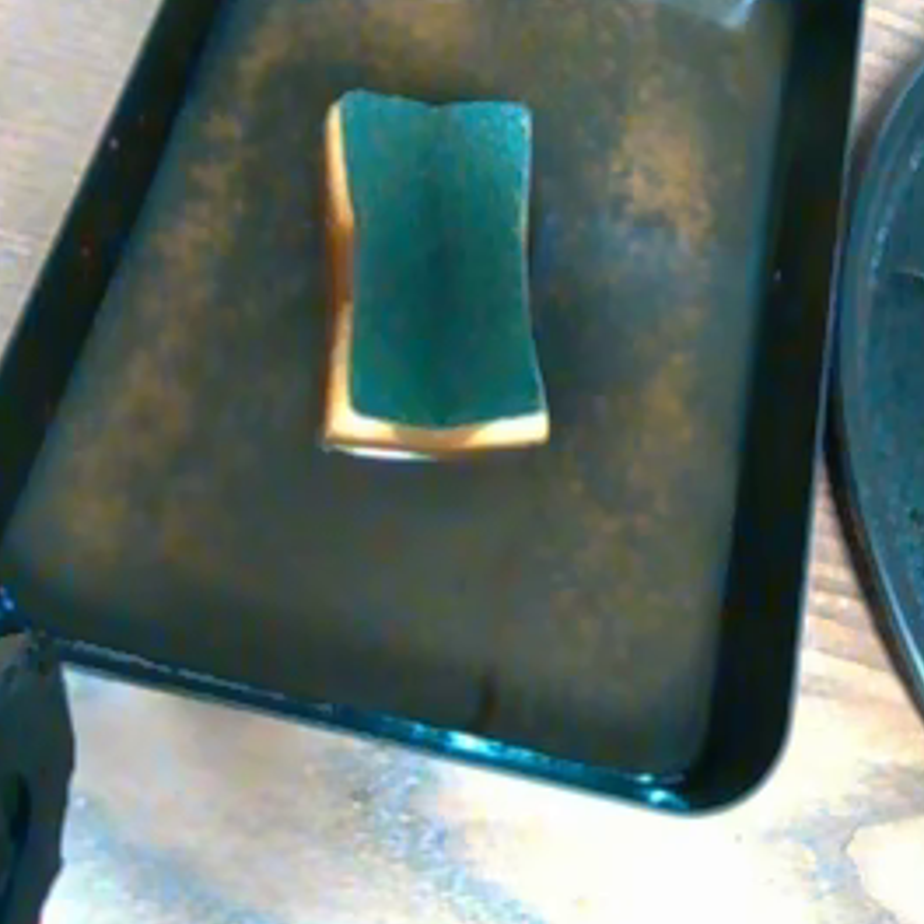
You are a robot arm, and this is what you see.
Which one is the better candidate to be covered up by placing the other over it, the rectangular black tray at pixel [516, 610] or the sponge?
the sponge
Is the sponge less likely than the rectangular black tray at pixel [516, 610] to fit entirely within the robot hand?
no
